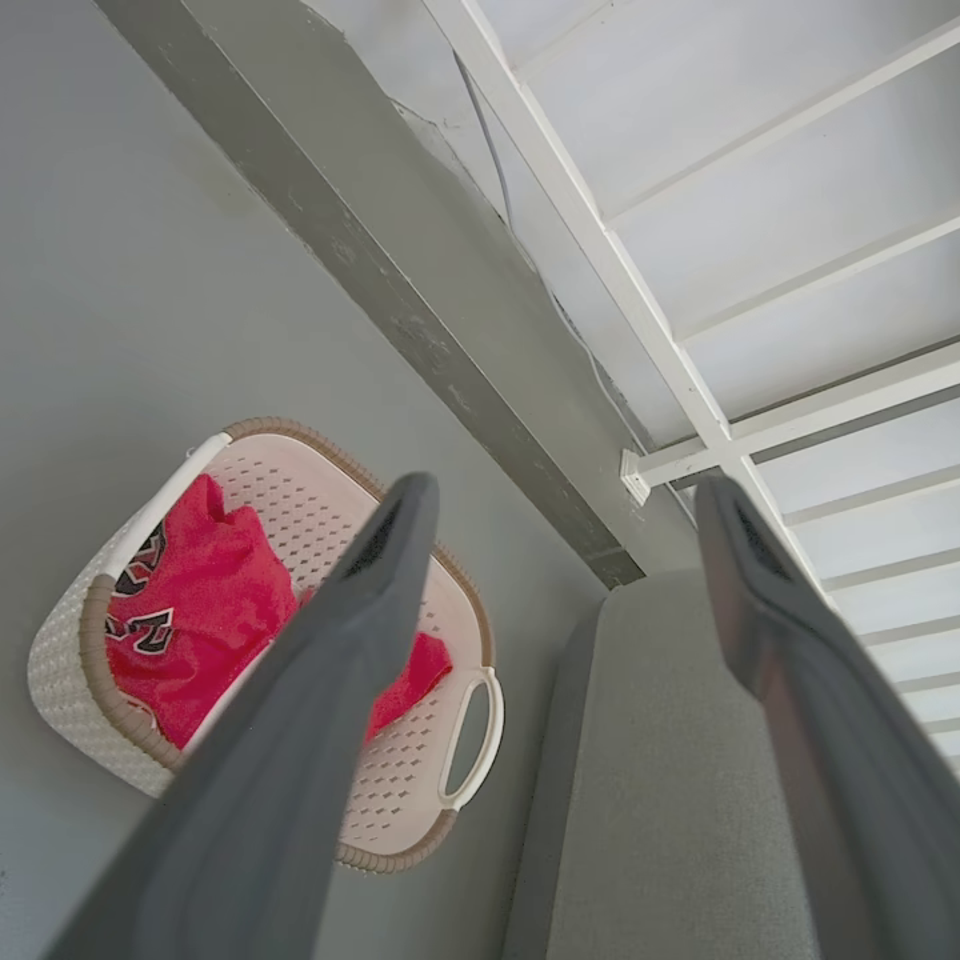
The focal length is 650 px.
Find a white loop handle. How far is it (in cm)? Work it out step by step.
Pixel: (458, 798)
Opposite edges: (456, 809), (494, 670)
Size in pixels = sqrt((494 - 456)^2 + (809 - 670)^2) = 144 px
True size ≈ 10.3 cm
Distance = focal length * true size / size in pixels = 650 * 10.3 / 144 = 46.5 cm
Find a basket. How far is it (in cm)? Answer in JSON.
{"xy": [280, 471], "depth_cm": 46.6}
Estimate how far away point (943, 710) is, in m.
1.302
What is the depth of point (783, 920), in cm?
45.9
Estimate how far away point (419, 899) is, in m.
0.543
